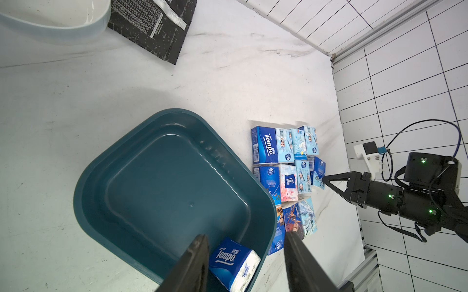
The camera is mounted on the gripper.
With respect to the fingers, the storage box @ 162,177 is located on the left.
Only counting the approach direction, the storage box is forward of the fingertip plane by 136 millimeters.
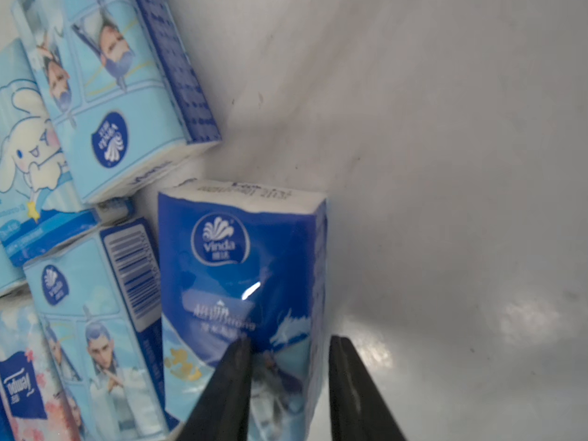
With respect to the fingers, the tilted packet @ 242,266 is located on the left.
